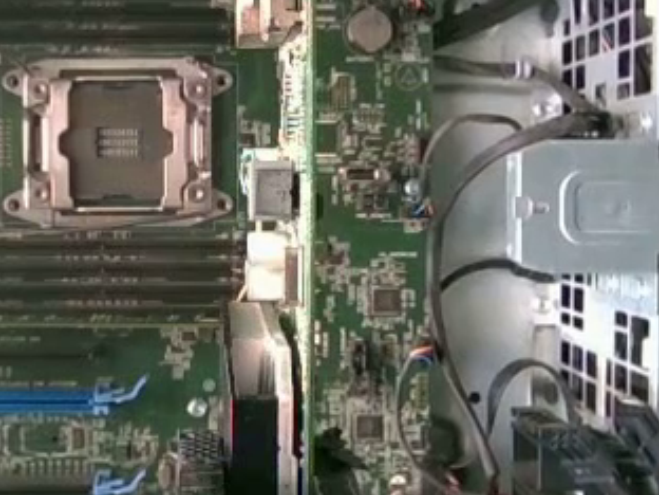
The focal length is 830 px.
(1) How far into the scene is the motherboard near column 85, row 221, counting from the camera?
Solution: 36.3 cm
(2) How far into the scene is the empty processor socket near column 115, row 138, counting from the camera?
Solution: 36.3 cm
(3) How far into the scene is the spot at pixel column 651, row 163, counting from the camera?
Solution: 31.7 cm
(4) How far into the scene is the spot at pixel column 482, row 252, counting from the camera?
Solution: 40.3 cm
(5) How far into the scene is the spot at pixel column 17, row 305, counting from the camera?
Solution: 36.1 cm
